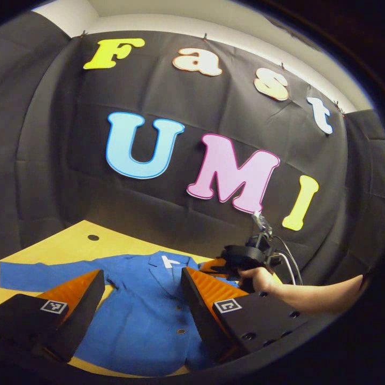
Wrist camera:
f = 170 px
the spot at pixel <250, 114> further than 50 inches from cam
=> no
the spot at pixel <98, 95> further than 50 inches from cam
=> no
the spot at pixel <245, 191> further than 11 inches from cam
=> yes
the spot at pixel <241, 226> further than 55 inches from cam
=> no
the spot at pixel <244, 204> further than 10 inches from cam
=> yes
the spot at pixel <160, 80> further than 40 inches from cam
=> no
